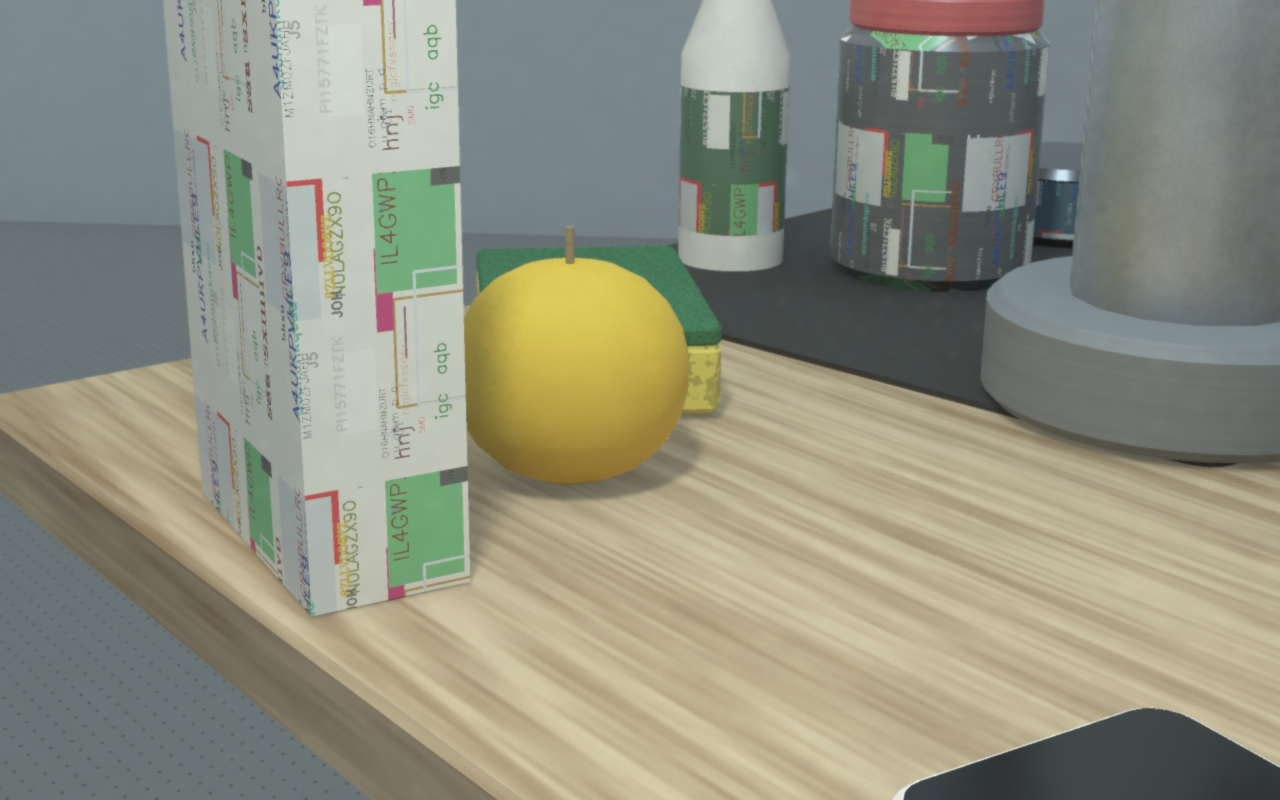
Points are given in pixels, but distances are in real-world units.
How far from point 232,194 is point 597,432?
11.3cm

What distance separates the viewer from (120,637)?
1.880m

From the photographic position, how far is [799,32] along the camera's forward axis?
366.3cm

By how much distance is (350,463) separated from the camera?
379mm

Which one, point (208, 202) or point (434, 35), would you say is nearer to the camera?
point (434, 35)

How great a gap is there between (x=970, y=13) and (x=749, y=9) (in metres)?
0.092

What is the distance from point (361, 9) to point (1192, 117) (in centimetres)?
25.1

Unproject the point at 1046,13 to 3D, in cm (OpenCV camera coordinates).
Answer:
(88.2, -83.9, 360.8)

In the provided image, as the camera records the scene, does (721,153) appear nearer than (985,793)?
No

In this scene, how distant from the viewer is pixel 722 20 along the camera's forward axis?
672 millimetres

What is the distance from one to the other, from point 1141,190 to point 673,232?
131.98 inches

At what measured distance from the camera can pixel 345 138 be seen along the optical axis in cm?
35.7

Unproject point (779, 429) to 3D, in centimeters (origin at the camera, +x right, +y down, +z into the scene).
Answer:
(4.3, 0.9, 51.5)

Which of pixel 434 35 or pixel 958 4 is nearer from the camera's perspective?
pixel 434 35

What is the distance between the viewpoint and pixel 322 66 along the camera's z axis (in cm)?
35.0

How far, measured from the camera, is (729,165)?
0.683 meters

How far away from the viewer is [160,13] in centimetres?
376.5
